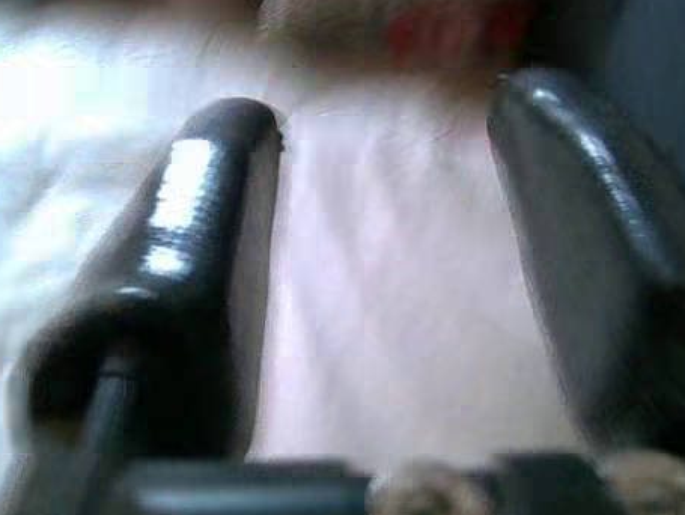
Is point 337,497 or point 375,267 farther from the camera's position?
point 375,267

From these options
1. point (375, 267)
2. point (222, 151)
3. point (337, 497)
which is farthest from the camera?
point (375, 267)

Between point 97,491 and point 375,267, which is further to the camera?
point 375,267

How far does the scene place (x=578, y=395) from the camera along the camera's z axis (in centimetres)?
7.5

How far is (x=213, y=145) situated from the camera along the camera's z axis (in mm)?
73

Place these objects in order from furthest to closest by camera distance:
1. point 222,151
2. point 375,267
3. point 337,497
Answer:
point 375,267
point 222,151
point 337,497

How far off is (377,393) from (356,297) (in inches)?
2.77

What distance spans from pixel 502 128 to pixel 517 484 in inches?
2.28

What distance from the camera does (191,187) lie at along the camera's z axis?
6.6 cm

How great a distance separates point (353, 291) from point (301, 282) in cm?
3.2

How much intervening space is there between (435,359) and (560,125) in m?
0.252

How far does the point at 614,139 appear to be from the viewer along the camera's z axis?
68 millimetres

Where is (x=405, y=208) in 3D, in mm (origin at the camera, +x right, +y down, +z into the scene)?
(46, -35, 426)

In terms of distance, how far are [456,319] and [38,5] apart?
0.804 meters

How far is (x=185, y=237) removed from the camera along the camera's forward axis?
64 millimetres

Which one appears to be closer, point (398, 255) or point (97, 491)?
point (97, 491)

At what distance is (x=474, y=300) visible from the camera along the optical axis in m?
0.347

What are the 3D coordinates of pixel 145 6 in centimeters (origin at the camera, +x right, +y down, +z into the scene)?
(-27.9, -35.6, 83.8)

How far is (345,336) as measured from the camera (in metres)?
0.328

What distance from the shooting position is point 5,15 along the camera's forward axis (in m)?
0.817

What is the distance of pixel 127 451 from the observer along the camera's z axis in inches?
2.49

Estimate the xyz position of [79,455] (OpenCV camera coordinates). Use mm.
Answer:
(-26, 20, 61)
